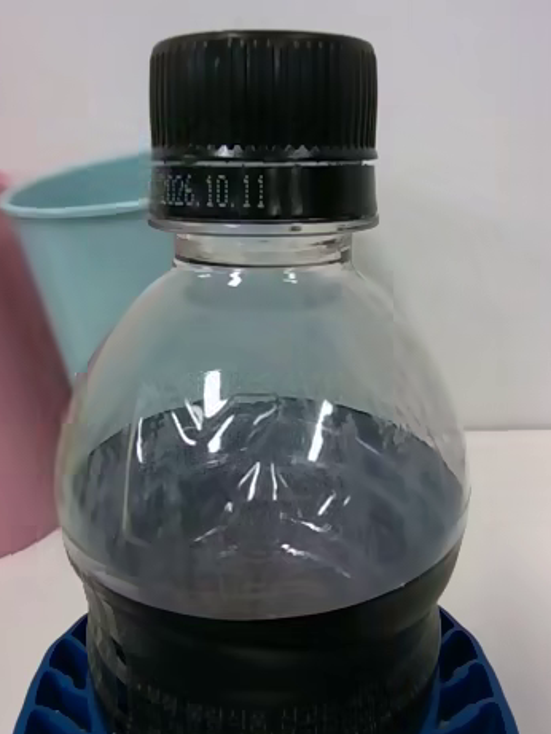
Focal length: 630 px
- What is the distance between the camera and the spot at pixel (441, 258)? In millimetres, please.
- Looks like 426 mm.
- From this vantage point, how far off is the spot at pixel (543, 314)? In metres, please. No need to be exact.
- Maybe 0.43 m.
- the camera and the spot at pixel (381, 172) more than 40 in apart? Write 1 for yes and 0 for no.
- 0
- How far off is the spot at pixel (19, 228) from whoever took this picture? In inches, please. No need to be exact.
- Close to 11 in.
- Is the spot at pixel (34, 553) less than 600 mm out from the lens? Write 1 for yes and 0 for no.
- 1
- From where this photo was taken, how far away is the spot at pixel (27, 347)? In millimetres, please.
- I'd estimate 390 mm.
